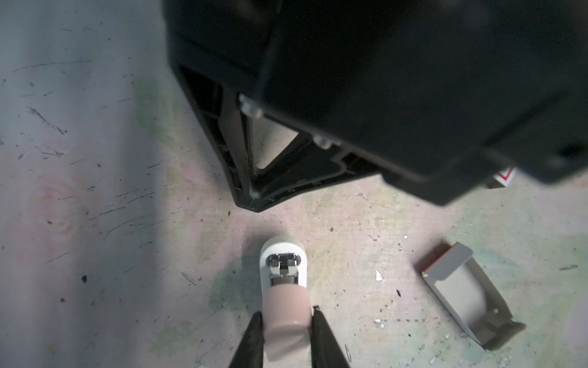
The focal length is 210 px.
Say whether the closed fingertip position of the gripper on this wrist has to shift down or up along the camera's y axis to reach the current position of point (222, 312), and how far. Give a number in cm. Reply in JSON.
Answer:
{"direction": "down", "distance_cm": 2.1}

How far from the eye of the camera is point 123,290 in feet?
0.465

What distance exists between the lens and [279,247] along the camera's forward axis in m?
0.118

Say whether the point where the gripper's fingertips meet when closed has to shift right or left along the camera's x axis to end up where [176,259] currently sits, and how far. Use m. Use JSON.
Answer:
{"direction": "left", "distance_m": 0.074}

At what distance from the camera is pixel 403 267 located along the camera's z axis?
0.143 meters

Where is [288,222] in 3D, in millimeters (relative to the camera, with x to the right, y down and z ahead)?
(2, 14, 141)

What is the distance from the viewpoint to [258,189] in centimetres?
10.1

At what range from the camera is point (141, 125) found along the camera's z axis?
0.448ft

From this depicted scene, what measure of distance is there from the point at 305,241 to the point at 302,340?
6.2 cm

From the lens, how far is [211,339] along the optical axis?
0.473ft

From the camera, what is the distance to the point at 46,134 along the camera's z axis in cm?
13.6

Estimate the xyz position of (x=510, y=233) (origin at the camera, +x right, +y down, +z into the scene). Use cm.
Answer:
(15.6, 2.1, 14.3)

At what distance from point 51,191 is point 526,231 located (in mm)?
325

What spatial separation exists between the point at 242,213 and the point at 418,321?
14.2cm

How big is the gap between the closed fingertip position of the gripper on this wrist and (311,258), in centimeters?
5.3

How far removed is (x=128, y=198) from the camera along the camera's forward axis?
13.9 centimetres

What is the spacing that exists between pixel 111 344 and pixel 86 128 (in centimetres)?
13.9

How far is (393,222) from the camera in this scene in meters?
0.141

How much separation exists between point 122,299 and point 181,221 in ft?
0.214

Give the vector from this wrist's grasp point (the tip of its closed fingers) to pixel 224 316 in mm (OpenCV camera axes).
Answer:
(-42, 24, 50)

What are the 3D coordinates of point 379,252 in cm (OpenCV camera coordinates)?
(6.5, 3.3, 14.3)

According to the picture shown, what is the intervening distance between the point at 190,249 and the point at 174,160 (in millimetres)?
57
